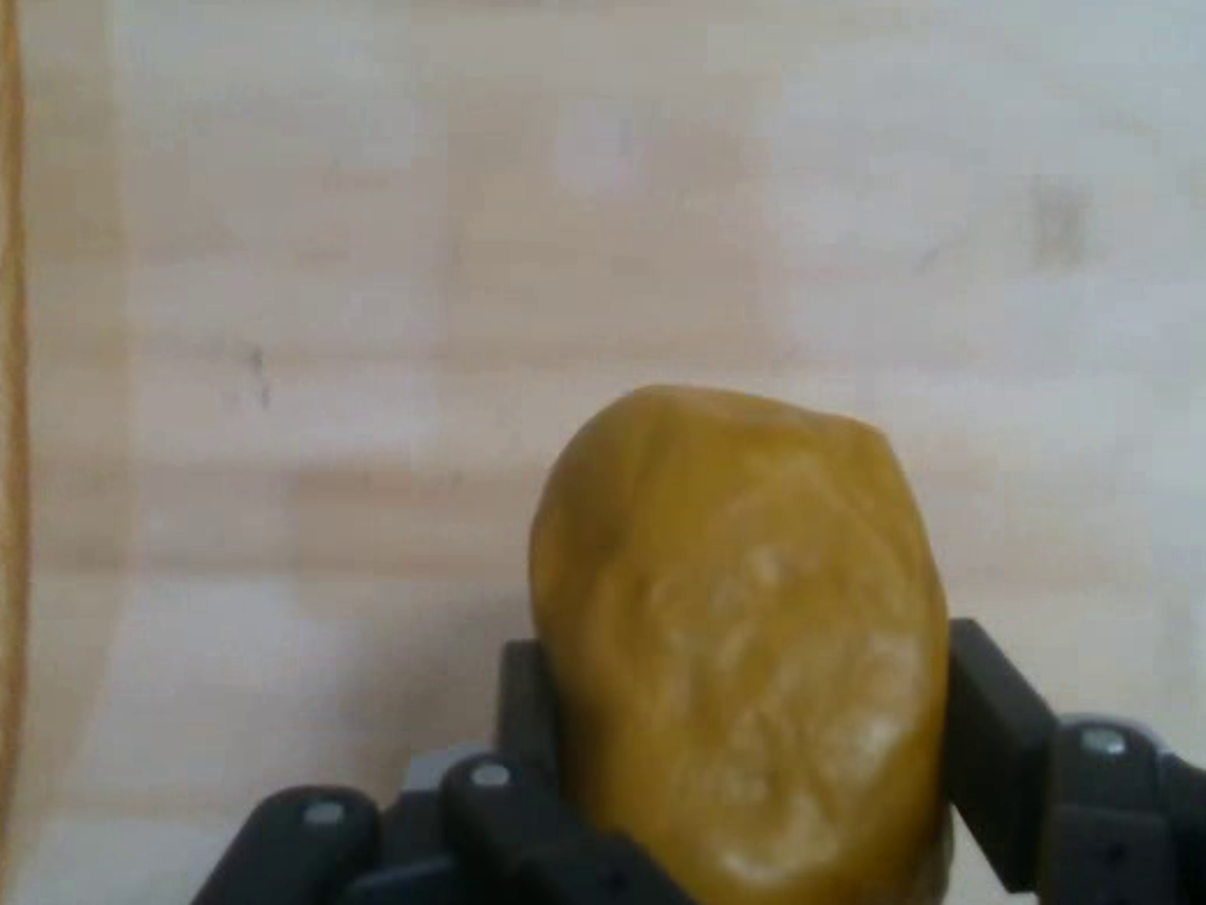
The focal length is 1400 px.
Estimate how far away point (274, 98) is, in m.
0.329
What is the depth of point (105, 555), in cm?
29.0
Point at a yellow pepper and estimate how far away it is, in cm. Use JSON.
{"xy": [740, 597], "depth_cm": 15.8}
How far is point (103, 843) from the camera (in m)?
0.270
